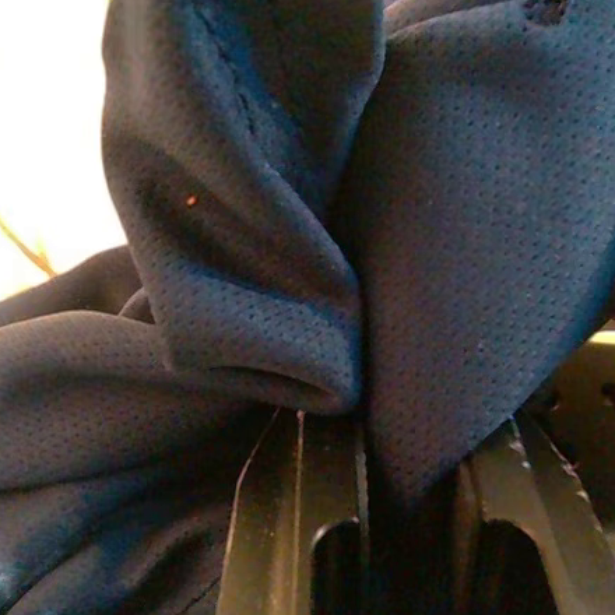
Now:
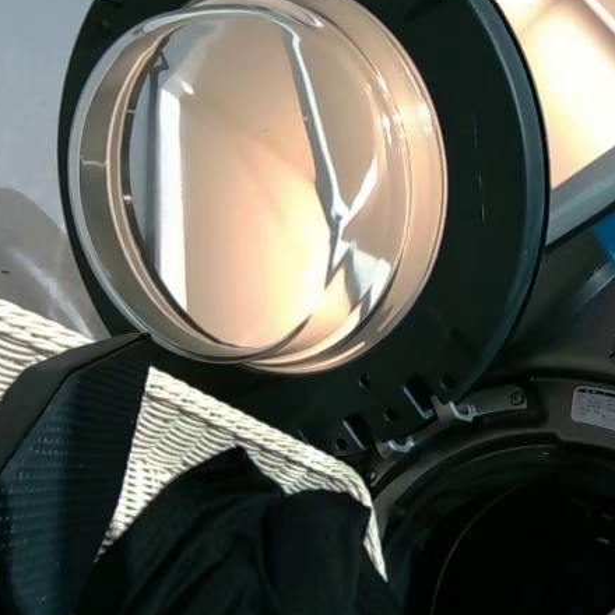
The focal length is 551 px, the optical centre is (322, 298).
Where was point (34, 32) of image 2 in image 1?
out of view
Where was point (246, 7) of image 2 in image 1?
out of view
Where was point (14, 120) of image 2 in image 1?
out of view
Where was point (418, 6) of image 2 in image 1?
out of view
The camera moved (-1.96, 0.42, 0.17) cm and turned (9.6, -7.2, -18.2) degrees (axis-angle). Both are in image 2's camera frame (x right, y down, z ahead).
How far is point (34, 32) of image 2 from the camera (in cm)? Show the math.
Same point in image 1: out of view, so can't triangulate
Estimated depth ~ 96.3 cm
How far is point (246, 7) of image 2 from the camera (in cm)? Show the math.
Same point in image 1: out of view, so can't triangulate
Estimated depth ~ 34.8 cm
